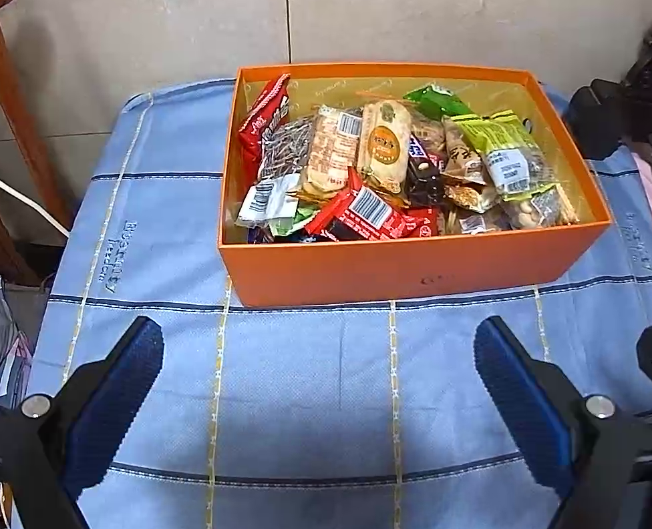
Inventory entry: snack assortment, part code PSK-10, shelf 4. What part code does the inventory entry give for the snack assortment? The part code given is PSK-10.
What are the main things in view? There is a box of packaged snacks, a blue cloth with stitched lines, and two dark gripper jaws.
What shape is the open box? The open box is rectangular.
Determine whether the orange box at pixel [409, 261] is positioned at a distance of less than 60 centimeters from the camera. Yes
Could you work out the distance between the point at [238, 352] and the blue checked cloth at pixel [295, 425]? Tell me briefly. Around 8.5 centimeters, point to point.
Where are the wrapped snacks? The wrapped snacks are in the orange box.
